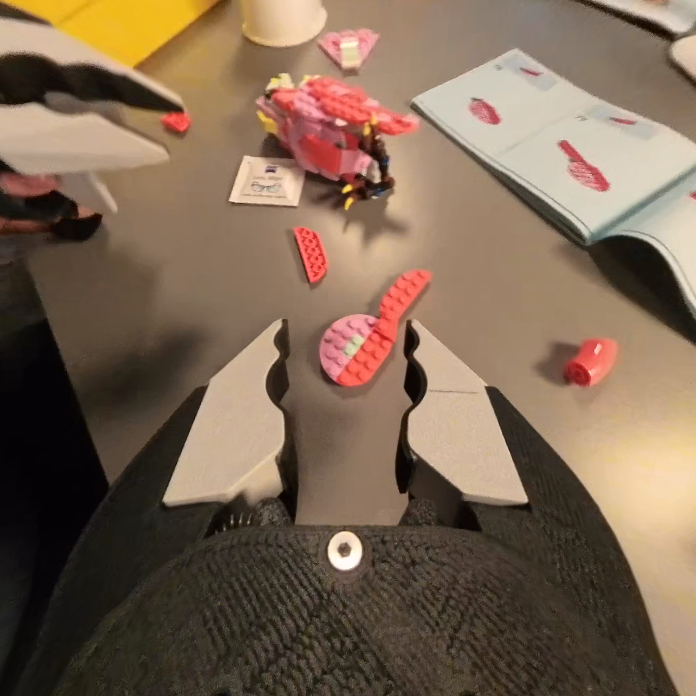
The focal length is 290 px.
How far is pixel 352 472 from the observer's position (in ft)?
0.528

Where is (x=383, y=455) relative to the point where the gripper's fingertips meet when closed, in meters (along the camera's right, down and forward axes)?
(0.020, 0.073, 0.010)

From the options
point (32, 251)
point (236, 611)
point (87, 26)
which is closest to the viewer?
point (236, 611)

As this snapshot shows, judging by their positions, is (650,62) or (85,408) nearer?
(85,408)

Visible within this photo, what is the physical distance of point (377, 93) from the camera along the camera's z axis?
27.2 cm

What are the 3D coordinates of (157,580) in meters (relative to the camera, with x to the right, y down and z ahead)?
(-0.031, 0.037, 0.047)

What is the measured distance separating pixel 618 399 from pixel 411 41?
14.75 inches

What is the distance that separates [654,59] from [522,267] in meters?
0.272

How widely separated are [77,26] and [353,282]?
1.117ft

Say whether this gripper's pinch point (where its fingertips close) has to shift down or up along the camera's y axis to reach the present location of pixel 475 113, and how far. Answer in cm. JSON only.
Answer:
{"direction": "up", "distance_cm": 18.9}

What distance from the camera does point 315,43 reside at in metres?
0.305

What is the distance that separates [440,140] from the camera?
0.246 meters

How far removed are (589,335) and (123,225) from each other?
0.344 meters

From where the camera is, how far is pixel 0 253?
0.236 metres

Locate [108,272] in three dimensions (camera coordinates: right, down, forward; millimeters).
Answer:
(-178, -57, 218)

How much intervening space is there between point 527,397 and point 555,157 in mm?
193

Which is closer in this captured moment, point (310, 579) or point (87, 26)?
point (310, 579)

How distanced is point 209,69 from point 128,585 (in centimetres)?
42.3

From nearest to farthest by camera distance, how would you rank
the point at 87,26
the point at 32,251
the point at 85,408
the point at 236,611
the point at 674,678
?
the point at 236,611, the point at 674,678, the point at 85,408, the point at 32,251, the point at 87,26

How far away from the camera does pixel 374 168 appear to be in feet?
0.788

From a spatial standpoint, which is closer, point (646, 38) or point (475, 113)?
point (475, 113)

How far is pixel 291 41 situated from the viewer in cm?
30.3

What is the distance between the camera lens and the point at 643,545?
14.1 cm

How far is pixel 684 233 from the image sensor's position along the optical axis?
0.172 metres

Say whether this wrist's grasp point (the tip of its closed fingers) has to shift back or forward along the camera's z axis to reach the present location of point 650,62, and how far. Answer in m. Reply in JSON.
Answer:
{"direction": "forward", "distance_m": 0.112}

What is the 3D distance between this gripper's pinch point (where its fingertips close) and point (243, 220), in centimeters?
14.0

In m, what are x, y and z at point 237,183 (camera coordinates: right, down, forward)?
(-0.091, -0.134, 0.239)
